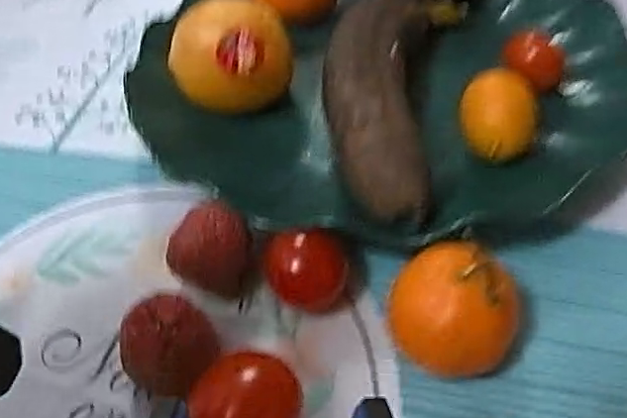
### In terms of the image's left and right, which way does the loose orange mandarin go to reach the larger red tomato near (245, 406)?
left

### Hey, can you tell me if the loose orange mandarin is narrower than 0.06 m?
yep

